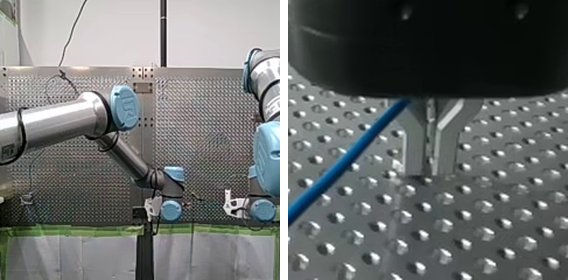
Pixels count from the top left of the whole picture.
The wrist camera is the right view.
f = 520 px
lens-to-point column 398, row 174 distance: 27.7 cm.
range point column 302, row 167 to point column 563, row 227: 13.7 cm.
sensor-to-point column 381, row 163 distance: 28.2 cm.
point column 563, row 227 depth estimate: 27.1 cm.
